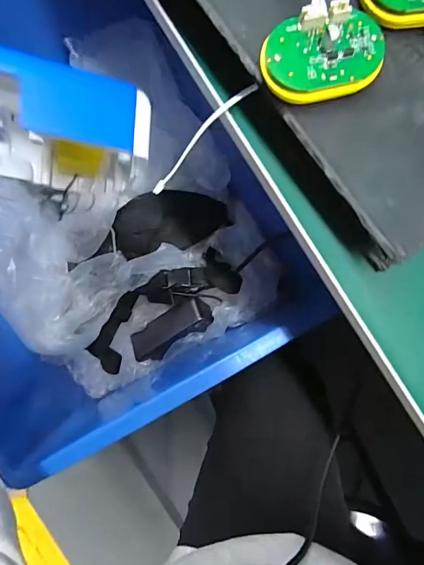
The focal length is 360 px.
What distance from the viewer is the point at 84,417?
538 millimetres

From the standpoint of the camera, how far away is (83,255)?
1.867ft

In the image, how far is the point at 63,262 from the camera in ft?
1.920

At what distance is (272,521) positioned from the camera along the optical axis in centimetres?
42.6

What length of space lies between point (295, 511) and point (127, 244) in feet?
1.506

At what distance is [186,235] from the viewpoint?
0.585 meters

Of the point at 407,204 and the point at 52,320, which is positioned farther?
the point at 52,320

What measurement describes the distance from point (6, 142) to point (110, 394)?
1.343ft

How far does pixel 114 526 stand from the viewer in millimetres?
870

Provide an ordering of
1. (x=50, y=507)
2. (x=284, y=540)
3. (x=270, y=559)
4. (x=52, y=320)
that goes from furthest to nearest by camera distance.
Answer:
1. (x=50, y=507)
2. (x=52, y=320)
3. (x=284, y=540)
4. (x=270, y=559)

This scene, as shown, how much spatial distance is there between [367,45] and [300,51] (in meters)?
0.030

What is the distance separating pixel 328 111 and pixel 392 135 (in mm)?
33

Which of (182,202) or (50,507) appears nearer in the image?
(182,202)

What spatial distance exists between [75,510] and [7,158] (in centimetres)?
87.8

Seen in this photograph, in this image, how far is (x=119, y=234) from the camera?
0.610 meters

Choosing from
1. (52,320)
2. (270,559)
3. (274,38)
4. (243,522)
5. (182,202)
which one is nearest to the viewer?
(274,38)

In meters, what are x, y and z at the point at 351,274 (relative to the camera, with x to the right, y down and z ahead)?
(0.079, -0.004, 0.204)

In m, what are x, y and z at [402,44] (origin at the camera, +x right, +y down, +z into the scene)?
(0.092, -0.114, 0.179)

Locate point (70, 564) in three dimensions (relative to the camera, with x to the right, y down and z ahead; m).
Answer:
(-0.345, 0.690, 0.856)

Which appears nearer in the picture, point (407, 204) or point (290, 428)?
point (407, 204)

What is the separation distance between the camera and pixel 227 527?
1.406ft

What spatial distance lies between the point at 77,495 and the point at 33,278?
2.196ft

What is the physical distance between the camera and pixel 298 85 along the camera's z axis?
0.164m
